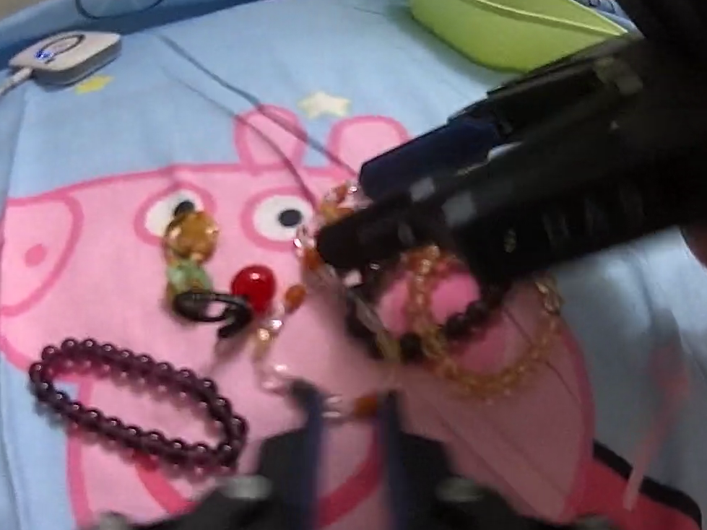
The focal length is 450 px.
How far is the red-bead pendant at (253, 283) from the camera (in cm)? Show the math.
True size ~ 1.4 cm
Endpoints: (239, 270), (272, 300)
Size in pixels = sqrt((272 - 239)**2 + (300 - 270)**2) = 45 px
Distance = focal length * true size / size in pixels = 450 * 1.4 / 45 = 14.0 cm
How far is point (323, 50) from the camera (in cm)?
26.6
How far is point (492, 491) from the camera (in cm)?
7.8
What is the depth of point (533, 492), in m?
0.118
